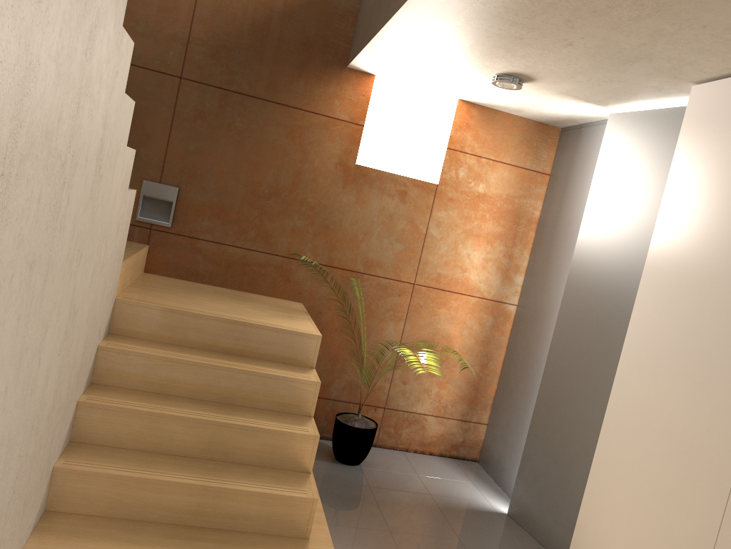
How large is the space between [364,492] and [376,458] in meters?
0.60

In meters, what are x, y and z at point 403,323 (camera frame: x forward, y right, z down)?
(4.49, 0.27, 0.35)

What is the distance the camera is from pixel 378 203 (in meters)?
4.34

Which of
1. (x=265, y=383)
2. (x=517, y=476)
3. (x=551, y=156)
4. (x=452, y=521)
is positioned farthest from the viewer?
(x=551, y=156)

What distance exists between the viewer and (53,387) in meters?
2.14

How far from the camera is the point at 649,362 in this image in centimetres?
284

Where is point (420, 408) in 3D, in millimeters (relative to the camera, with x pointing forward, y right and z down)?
(4596, 402, 972)

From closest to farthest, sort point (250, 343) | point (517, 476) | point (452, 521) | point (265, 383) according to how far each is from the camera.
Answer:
point (265, 383) < point (250, 343) < point (452, 521) < point (517, 476)

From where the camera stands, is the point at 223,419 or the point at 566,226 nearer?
the point at 223,419

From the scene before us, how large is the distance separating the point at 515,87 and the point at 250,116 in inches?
65.8

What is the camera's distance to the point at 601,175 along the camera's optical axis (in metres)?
3.69

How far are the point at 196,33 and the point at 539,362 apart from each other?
9.98 feet

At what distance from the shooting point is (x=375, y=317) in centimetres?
444

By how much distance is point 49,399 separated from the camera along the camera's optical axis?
2.13m

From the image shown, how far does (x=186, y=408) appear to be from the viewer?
2856 millimetres

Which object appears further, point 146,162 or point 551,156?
point 551,156

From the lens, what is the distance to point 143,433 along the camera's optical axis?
8.96 feet

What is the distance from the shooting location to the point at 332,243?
431cm

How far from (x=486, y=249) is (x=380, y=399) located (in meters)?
1.32

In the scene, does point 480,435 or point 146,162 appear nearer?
point 146,162

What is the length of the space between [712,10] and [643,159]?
133 centimetres

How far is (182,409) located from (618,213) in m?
2.51

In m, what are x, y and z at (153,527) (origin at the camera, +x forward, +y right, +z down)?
(2.50, -0.84, 1.00)
